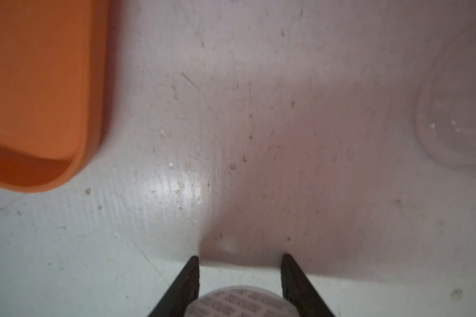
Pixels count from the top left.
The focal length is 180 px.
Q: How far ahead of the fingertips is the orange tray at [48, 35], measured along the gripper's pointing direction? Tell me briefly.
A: Close to 14 mm.
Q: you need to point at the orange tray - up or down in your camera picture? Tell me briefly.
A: Up.
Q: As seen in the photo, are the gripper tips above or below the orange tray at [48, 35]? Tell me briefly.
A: The gripper tips appear below the orange tray at [48, 35] in the photo.
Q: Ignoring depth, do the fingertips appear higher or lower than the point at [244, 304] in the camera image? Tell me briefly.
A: The fingertips are higher in the camera image.
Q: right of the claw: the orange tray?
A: no
